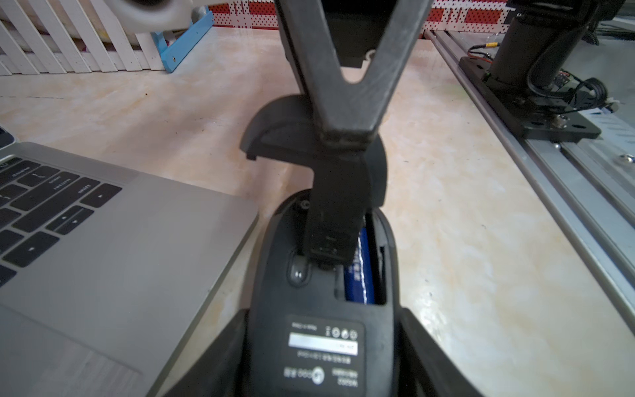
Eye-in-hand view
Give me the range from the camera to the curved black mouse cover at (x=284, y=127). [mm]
Roughly 70 mm from the viewpoint.
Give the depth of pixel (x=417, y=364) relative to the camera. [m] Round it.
Estimated at 0.07 m.
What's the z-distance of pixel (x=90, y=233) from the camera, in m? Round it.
Roughly 0.12 m.
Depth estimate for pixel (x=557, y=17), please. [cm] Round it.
Roughly 20 cm from the viewpoint.
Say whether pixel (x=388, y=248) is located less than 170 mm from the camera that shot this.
yes
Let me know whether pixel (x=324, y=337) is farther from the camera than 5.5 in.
no
